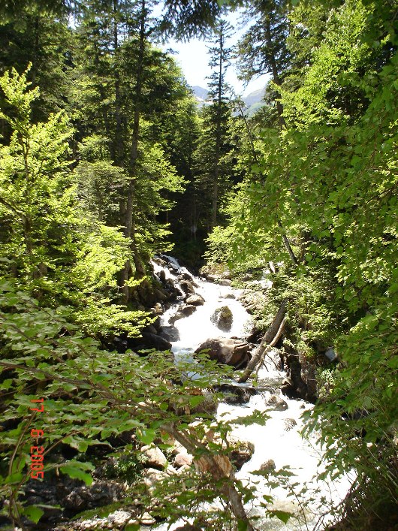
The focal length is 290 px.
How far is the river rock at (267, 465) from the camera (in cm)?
660.5
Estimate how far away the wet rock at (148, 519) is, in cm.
537.5
